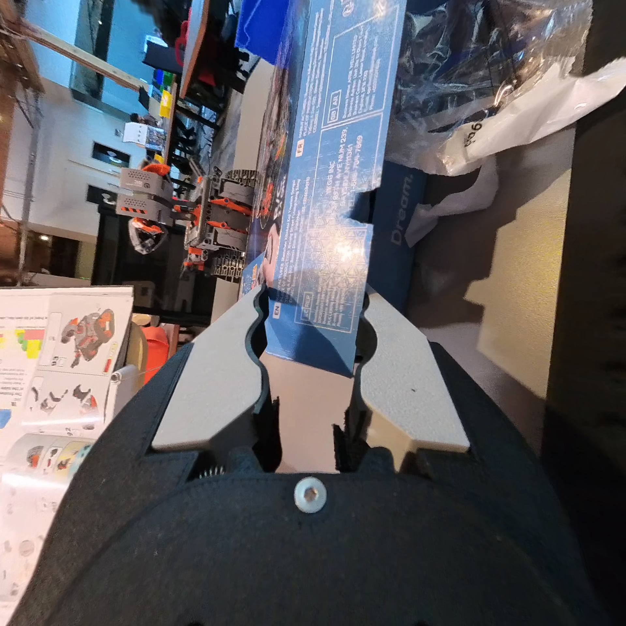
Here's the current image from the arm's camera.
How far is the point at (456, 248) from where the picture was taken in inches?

7.2 inches.

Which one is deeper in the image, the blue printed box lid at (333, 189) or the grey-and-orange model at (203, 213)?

The grey-and-orange model.

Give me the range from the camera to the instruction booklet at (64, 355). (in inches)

13.5 inches.

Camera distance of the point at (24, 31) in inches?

173.7 inches.

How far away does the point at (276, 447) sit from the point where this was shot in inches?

12.9 inches.

